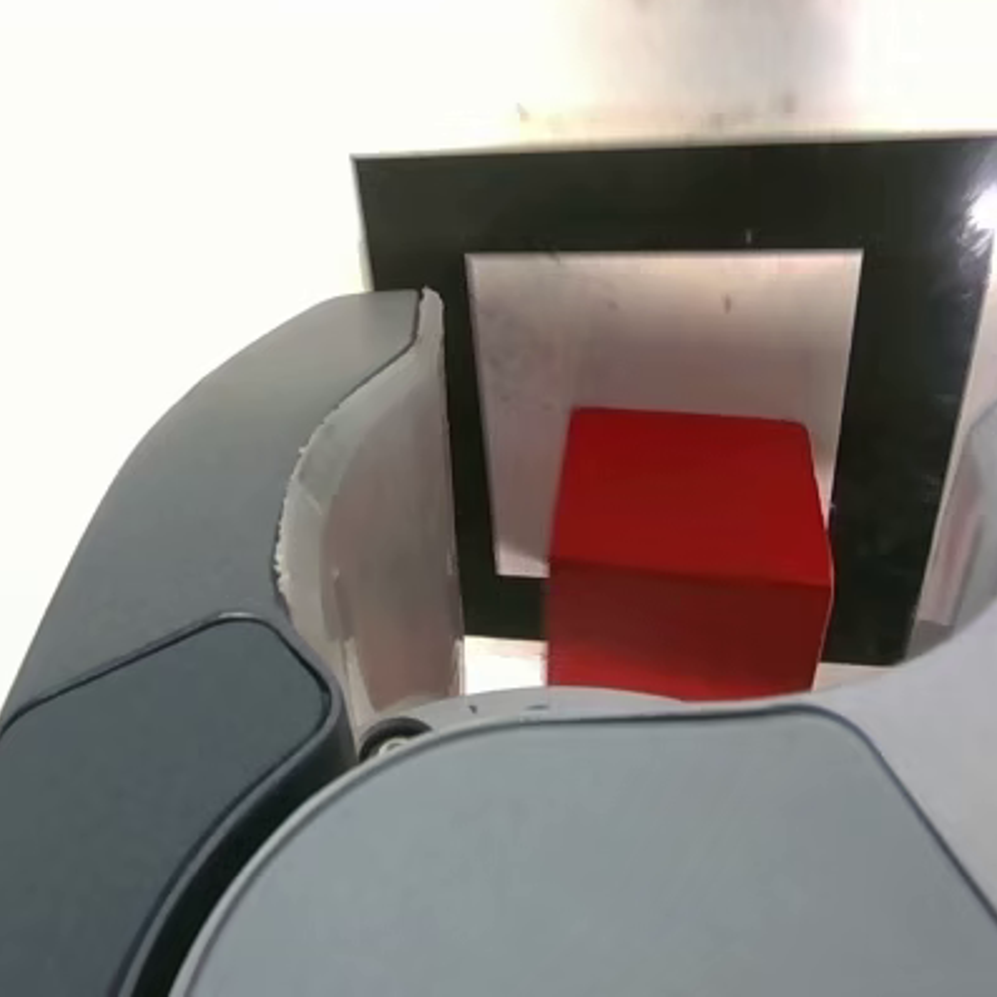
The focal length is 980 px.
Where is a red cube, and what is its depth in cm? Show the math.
Position in the image: (686, 593)
Opposite edges: (552, 546), (830, 566)
Span in pixels = √((830 − 552)² + (566 − 546)²) = 279 px
Physical span ≈ 3.9 cm
Depth = focal length × physical span ÷ span in pixels = 980 × 3.9 ÷ 279 = 13.7 cm
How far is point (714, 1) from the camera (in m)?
0.134
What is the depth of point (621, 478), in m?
0.156
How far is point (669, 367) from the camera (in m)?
0.166
